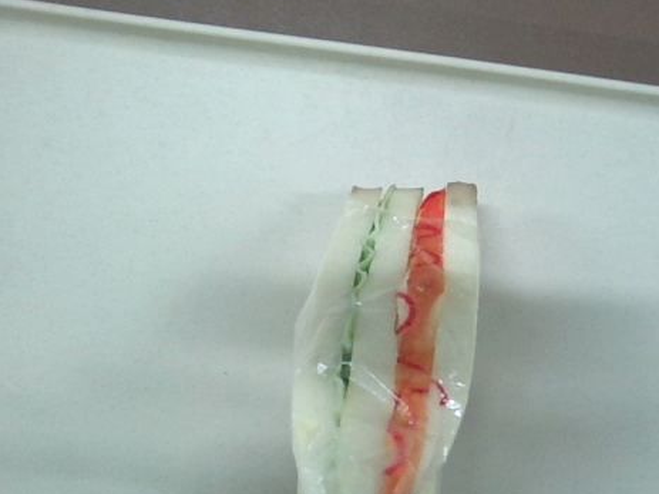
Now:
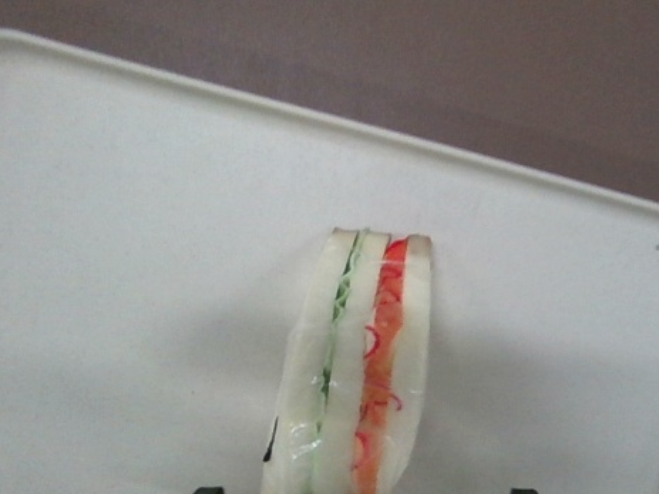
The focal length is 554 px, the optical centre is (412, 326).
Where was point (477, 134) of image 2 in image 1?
[503, 43]
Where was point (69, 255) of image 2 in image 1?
[74, 240]
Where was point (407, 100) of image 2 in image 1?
[419, 14]
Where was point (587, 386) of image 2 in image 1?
[656, 318]
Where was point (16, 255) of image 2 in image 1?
[19, 247]
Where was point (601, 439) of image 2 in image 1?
out of view
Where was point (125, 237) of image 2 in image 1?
[130, 212]
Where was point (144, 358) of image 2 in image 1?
[169, 341]
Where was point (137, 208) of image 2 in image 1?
[138, 179]
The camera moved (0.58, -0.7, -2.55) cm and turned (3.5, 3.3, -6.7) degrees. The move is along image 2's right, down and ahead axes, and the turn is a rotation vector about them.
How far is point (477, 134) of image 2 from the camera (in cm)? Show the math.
Same point in image 1: (503, 43)
Lens distortion: small
With the camera's turn undone = (503, 43) rotated by (-3.5, -3.3, 6.7) degrees = (498, 97)
Disparity in y = 97 - 134 = -37 px
Pixels from centre = 97 - 326 = -229 px
Depth = (focal length * move down - pixels from centre * move ahead) / disparity = (554 * (-0.7) - (-229) * (-2.55)) / (-37) = (-387.8 - 583.95) / (-37) = -971.75 / (-37) = 26.3 cm
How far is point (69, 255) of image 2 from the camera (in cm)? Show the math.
Same point in image 1: (74, 240)
Lens distortion: small
With the camera's turn undone = (74, 240) rotated by (-3.5, -3.3, 6.7) degrees = (43, 230)
Disparity in x = 43 - 69 = -26 px
Pixels from centre = 43 - 412 = -369 px
Depth = (focal length * move right - pixels from centre * move ahead) / disparity = (554 * 0.58 - (-369) * (-2.55)) / (-26) = (321.32 - 940.95) / (-26) = -619.63 / (-26) = 23.8 cm
